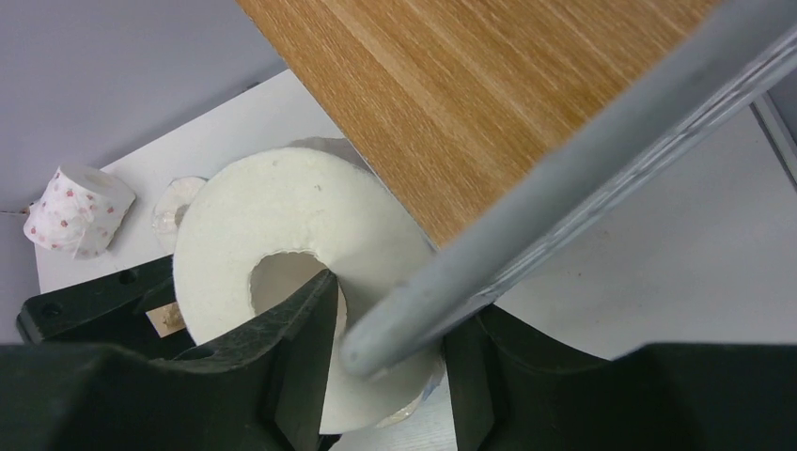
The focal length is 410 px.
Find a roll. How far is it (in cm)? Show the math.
Pixel: (78, 211)
Edge pixels: (56, 250), (101, 171)
Apparent size = sqrt((101 - 56)^2 + (250 - 171)^2) = 91 px
Physical size ≈ 13.8 cm
Depth = focal length * physical size / apparent size = 410 * 13.8 / 91 = 62.2 cm
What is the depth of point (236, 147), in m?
0.638
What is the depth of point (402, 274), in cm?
13.2
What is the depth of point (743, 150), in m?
0.420
